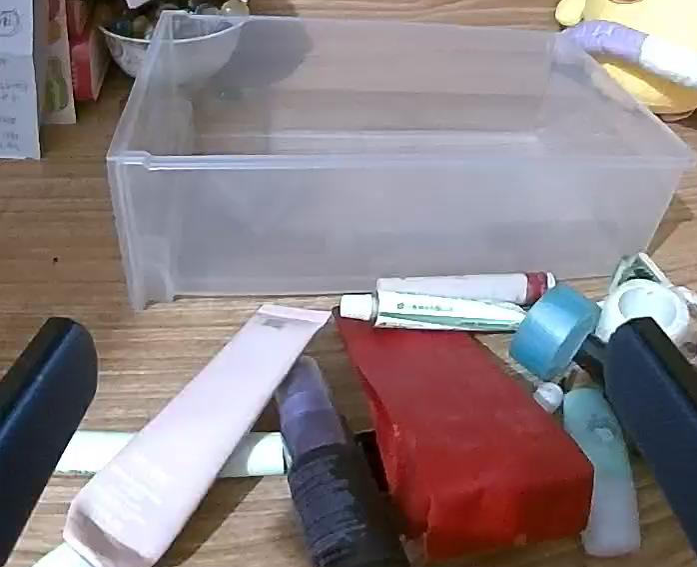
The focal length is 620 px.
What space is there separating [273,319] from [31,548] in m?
0.13

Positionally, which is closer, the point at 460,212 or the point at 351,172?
the point at 351,172

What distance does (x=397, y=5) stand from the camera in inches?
18.43

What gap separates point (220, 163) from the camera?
21.5cm

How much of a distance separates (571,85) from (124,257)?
0.926ft

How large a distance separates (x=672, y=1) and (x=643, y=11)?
0.078 feet

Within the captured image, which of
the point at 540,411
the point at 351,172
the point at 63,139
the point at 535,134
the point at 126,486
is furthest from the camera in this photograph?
the point at 535,134

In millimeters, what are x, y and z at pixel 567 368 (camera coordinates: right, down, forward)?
(90, 38, 244)

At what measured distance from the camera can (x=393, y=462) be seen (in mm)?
181

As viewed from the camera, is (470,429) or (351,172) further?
(351,172)

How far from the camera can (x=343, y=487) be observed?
0.17 m

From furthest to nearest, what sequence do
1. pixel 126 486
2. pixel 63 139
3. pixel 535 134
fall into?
pixel 535 134
pixel 63 139
pixel 126 486

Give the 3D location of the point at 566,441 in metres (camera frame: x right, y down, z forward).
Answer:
(0.068, 0.052, 0.182)

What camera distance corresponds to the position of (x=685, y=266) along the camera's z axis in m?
0.31

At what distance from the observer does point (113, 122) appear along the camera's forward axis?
371mm

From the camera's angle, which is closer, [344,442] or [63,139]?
[344,442]

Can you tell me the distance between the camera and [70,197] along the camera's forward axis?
1.020 feet

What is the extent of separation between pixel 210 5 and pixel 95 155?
132 mm

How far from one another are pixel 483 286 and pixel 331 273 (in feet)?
0.22

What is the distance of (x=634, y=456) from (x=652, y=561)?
0.153 ft

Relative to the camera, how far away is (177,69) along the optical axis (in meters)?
0.34

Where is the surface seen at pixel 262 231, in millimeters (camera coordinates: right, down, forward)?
(-34, -20, 242)

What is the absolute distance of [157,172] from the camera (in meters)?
0.21
